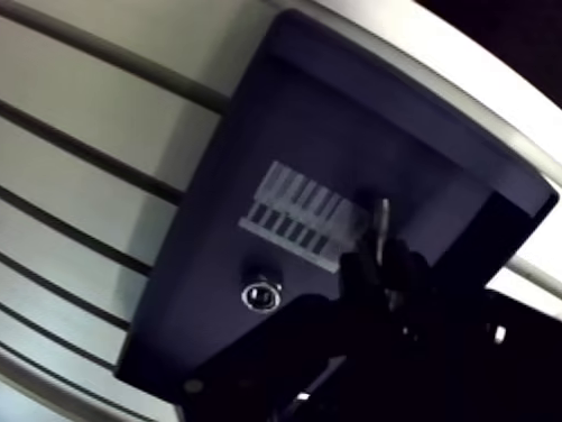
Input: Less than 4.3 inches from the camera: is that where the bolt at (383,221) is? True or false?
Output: False.
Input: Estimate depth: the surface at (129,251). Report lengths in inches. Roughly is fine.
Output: 8 inches.
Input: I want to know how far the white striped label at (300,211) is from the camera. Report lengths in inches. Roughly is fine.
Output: 7 inches.
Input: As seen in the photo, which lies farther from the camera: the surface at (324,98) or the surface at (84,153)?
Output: The surface at (84,153).
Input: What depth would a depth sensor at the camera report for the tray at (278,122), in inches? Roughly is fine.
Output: 7 inches.
